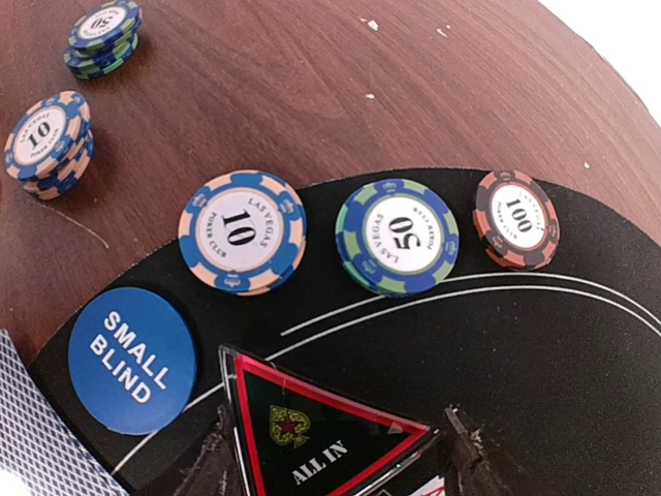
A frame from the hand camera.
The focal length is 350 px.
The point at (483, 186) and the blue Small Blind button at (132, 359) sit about 137 millimetres from each other.
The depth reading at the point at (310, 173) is 130 millimetres.
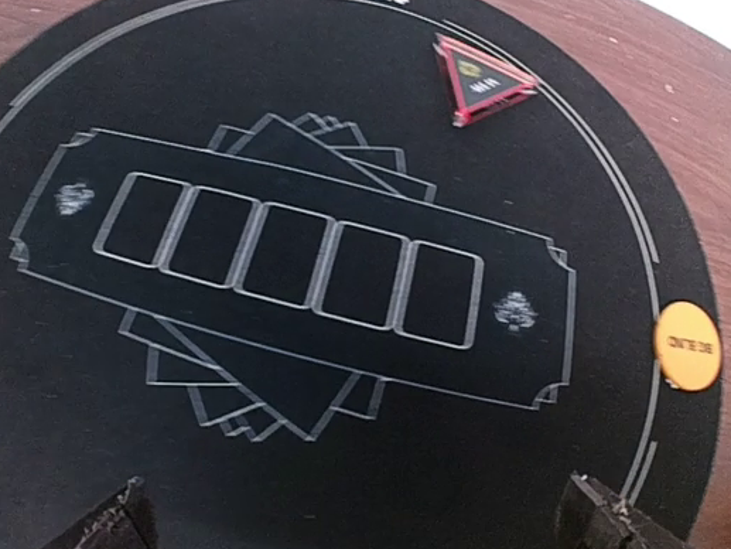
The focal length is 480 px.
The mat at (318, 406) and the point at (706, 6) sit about 521 millimetres from each other.
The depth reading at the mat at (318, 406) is 187 millimetres.
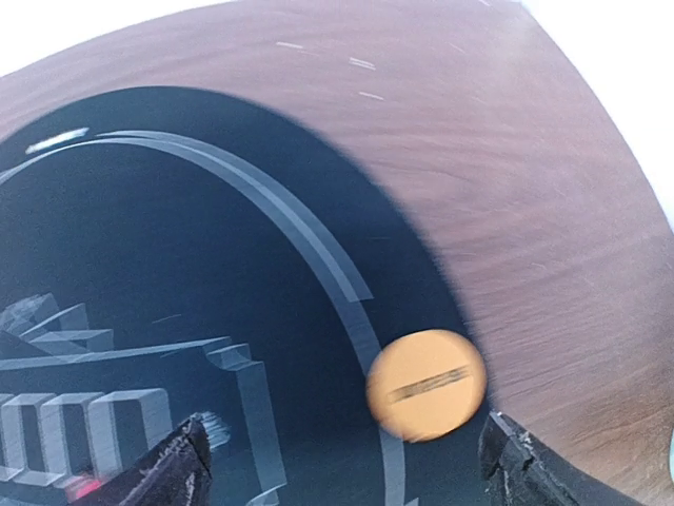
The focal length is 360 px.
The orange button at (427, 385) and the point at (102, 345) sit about 160 millimetres from each other.
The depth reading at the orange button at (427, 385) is 149 millimetres.
